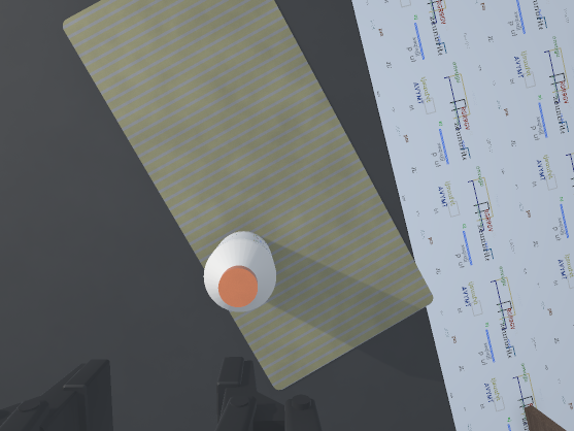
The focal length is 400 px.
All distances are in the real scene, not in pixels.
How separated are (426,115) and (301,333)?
1.115 meters

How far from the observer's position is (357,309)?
18.46 inches

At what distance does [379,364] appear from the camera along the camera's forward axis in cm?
47.5

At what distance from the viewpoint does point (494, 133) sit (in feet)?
4.565

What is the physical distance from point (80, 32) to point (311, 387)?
0.471 meters

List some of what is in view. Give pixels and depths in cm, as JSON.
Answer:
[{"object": "bottle", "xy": [239, 276], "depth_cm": 30.4}]

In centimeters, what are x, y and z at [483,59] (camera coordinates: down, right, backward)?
(-52.3, 66.0, -137.9)

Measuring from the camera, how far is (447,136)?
4.524 feet

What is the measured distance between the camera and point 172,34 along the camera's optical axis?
0.441 metres

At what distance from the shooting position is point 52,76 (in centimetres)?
43.4

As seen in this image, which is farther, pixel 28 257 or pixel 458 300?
pixel 458 300

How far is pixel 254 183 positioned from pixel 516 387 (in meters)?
1.449

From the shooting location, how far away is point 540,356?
1435mm

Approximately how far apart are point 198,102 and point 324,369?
337 mm

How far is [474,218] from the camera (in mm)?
1397

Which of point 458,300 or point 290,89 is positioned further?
point 458,300

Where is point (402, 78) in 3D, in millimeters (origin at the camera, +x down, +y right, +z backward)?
(-453, 383, -1359)
